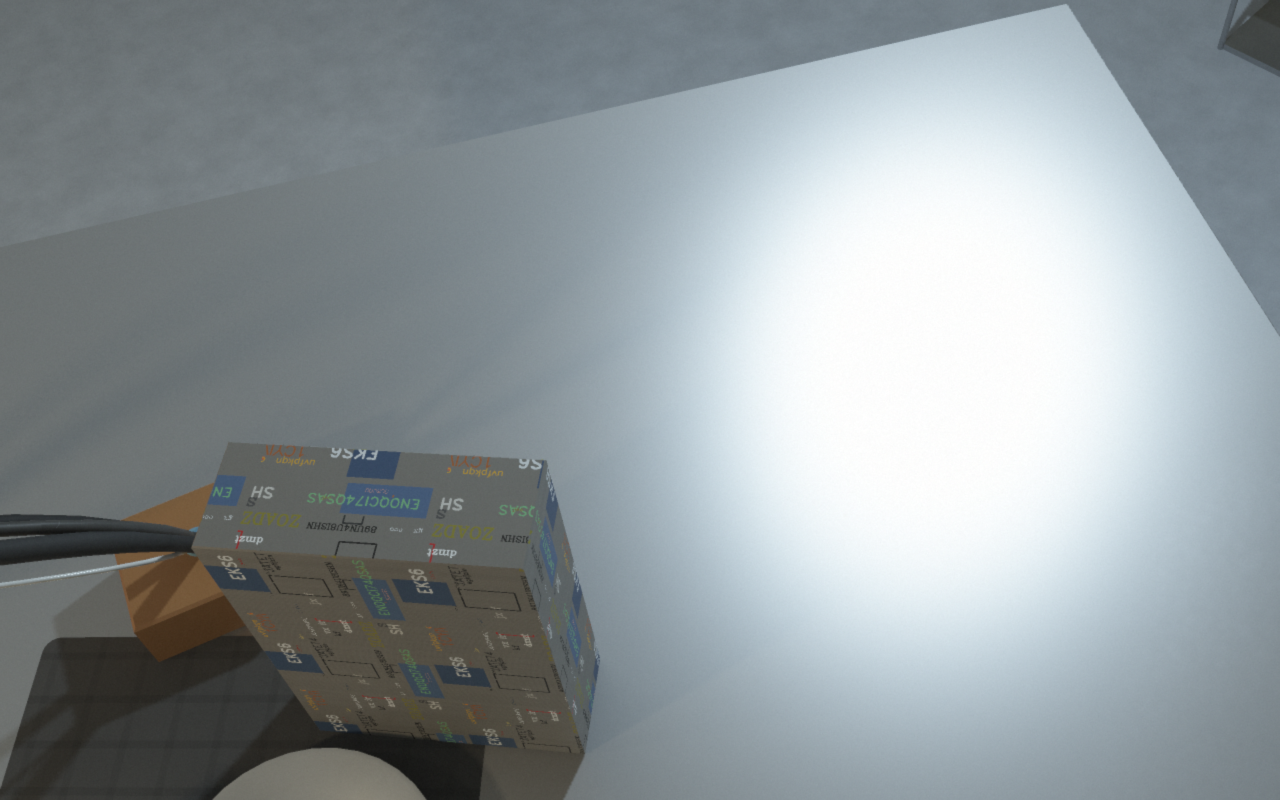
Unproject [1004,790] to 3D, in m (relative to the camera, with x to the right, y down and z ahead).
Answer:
(0.206, 0.221, 0.804)

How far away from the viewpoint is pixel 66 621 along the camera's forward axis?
0.927 metres

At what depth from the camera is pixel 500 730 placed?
2.709 ft

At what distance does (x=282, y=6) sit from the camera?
2.603m

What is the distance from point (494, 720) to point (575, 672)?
0.195 ft

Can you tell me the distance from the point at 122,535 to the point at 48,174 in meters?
1.829

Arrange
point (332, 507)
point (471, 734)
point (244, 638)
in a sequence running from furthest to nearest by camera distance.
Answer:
point (244, 638), point (471, 734), point (332, 507)

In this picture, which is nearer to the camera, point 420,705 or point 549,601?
point 549,601

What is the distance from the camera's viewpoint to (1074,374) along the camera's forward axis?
3.165 feet

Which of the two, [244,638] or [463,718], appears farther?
[244,638]

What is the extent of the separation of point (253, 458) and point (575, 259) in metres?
0.410

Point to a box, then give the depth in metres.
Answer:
[408, 591], 0.691 metres

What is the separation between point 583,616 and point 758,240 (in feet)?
1.212

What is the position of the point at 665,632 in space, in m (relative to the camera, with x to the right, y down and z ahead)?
(0.016, 0.144, 0.881)

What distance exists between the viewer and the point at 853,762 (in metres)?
0.822

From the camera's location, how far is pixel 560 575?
741 millimetres

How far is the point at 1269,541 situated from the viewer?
87.8cm

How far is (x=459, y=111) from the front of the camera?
2.394 meters
